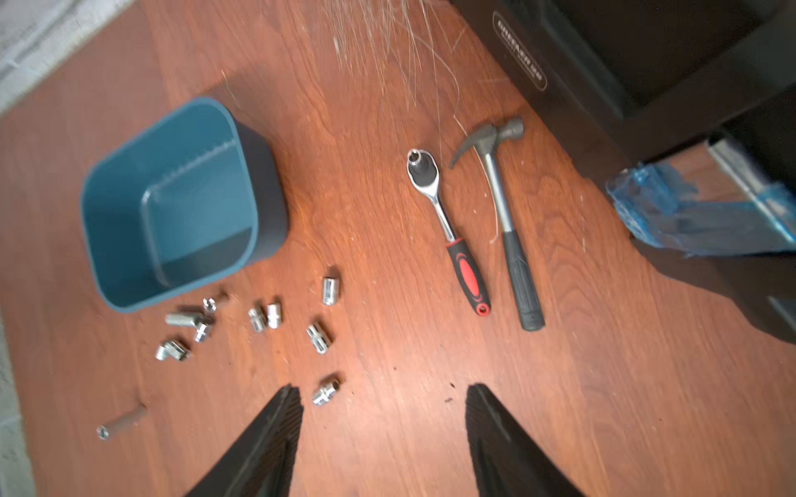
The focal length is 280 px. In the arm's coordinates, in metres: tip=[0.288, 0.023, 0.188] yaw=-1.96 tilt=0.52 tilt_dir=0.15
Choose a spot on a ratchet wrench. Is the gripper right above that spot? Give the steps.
Ratchet wrench: at (421, 166)
Spot straight below the gripper: (442, 299)
Gap right in the picture ≈ -0.017 m
Gap up in the picture ≈ 0.113 m
Picture right, in the arm's axes = (cos(yaw), sin(yaw)) = (cos(-1.96), sin(-1.96)) = (-0.379, -0.925)
Picture up, in the arm's axes = (-sin(yaw), cos(yaw)) = (0.925, -0.379)
Move = gap right × picture right + gap up × picture up = -0.017 × (-0.379, -0.925) + 0.113 × (0.925, -0.379) = (0.111, -0.027) m
Goal = tip + move = (0.288, 0.023) + (0.111, -0.027) = (0.399, -0.004) m
Length of the move = √(0.111² + (-0.027)²) = 0.114 m
Lined up (within 0.02 m)? 0.114 ≥ 0.02, so no
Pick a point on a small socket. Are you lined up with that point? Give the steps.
Small socket: at (319, 337)
Spot straight below the gripper: (442, 299)
Gap right in the picture ≈ -0.127 m
Gap up in the picture ≈ -0.044 m
Picture right, in the arm's axes = (cos(yaw), sin(yaw)) = (cos(-1.96), sin(-1.96)) = (-0.379, -0.925)
Picture up, in the arm's axes = (-sin(yaw), cos(yaw)) = (0.925, -0.379)
Move = gap right × picture right + gap up × picture up = -0.127 × (-0.379, -0.925) + (-0.044) × (0.925, -0.379) = (0.007, 0.134) m
Goal = tip + move = (0.288, 0.023) + (0.007, 0.134) = (0.295, 0.157) m
Length of the move = √(0.007² + 0.134²) = 0.134 m
Lined up (within 0.02 m)? 0.134 ≥ 0.02, so no
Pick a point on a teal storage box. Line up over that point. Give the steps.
Teal storage box: at (183, 213)
Spot straight below the gripper: (442, 299)
Gap right in the picture ≈ -0.328 m
Gap up in the picture ≈ 0.081 m
Picture right, in the arm's axes = (cos(yaw), sin(yaw)) = (cos(-1.96), sin(-1.96)) = (-0.379, -0.925)
Picture up, in the arm's axes = (-sin(yaw), cos(yaw)) = (0.925, -0.379)
Move = gap right × picture right + gap up × picture up = -0.328 × (-0.379, -0.925) + 0.081 × (0.925, -0.379) = (0.199, 0.273) m
Goal = tip + move = (0.288, 0.023) + (0.199, 0.273) = (0.487, 0.296) m
Length of the move = √(0.199² + 0.273²) = 0.338 m
Already lined up (within 0.02 m)? 0.338 ≥ 0.02, so no
